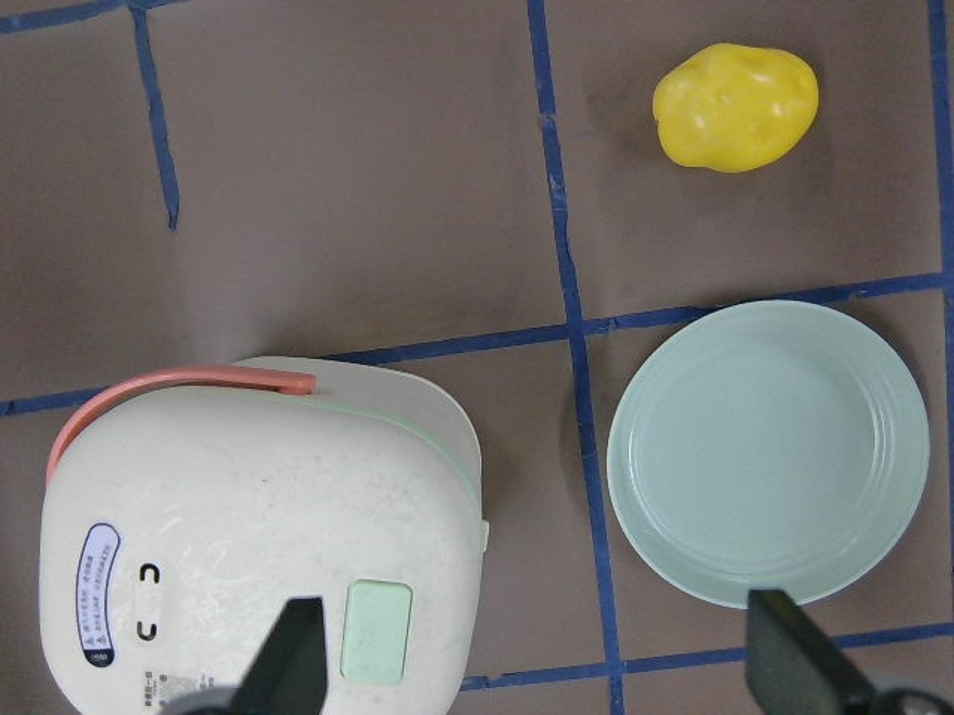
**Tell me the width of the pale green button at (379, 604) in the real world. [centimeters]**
Approx. 2.6 centimeters

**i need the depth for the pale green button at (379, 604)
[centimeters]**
Approx. 28.1 centimeters

